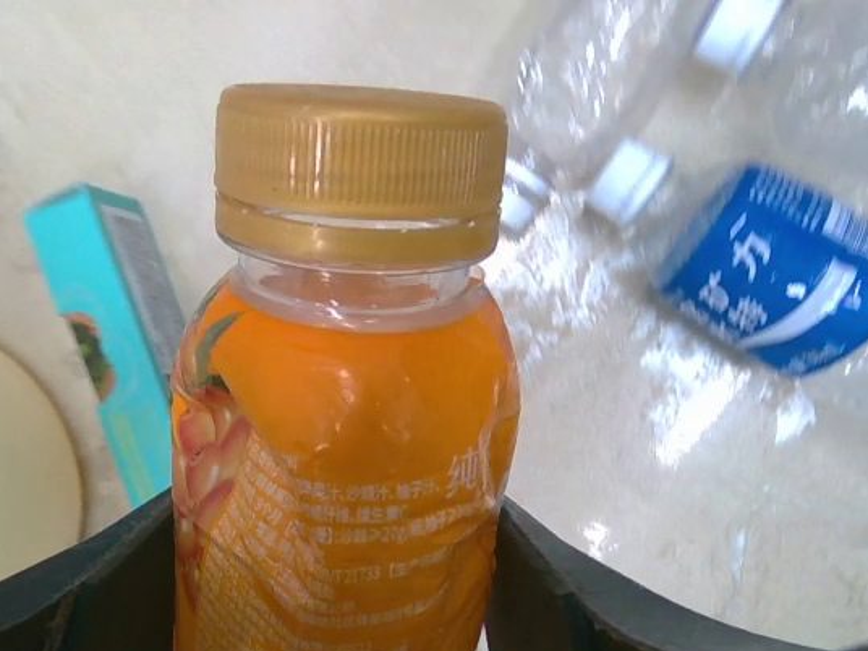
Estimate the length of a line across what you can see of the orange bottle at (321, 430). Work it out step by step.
True size ≈ 5.5 cm
Endpoints: (174, 430), (515, 430)
Apparent size = 515 − 174 = 341 px
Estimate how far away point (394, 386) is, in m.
0.085
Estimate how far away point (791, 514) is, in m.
0.293
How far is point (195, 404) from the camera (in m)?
0.094
